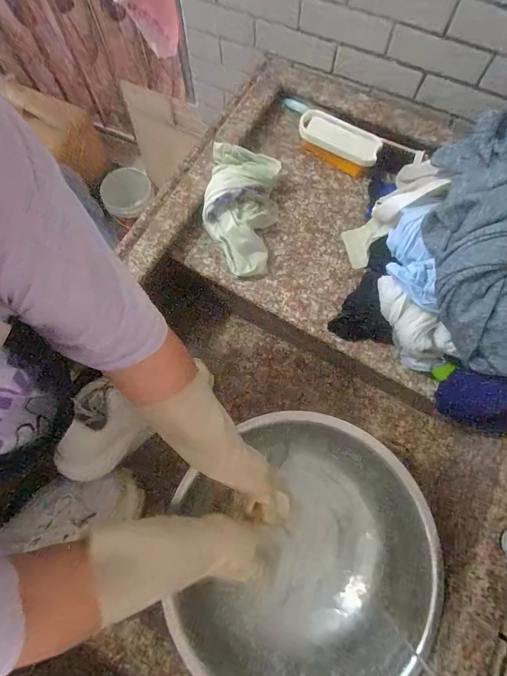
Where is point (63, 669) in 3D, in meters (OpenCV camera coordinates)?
(-0.262, 0.456, 0.482)

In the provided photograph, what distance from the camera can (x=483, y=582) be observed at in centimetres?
39.0

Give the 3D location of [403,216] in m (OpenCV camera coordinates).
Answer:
(0.203, -0.165, 0.476)

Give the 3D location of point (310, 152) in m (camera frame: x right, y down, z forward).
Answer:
(0.103, -0.331, 0.628)

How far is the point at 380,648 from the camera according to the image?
1.472ft

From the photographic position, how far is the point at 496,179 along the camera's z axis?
363mm

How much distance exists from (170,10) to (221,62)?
0.222 metres

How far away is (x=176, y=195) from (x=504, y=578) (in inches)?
25.88

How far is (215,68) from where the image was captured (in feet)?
2.400

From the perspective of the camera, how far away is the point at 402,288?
46.5 centimetres

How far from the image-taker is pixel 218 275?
0.556m

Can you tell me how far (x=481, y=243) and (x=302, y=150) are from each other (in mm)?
395

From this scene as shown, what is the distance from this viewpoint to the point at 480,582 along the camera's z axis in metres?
0.391

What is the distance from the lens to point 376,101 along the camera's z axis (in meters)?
0.615

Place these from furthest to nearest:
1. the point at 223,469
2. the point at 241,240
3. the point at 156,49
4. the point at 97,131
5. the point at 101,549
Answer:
the point at 97,131, the point at 156,49, the point at 241,240, the point at 223,469, the point at 101,549

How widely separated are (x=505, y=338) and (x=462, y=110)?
45.4 cm

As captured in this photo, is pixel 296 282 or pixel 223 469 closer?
pixel 223 469

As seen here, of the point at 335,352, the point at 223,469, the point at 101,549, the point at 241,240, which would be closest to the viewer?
the point at 101,549

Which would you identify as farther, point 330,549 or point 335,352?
point 335,352

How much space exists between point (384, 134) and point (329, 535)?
2.205 ft

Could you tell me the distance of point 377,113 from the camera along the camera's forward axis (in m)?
0.609

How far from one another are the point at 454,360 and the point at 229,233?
0.373 metres

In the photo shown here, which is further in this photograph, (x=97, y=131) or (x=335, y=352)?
(x=97, y=131)
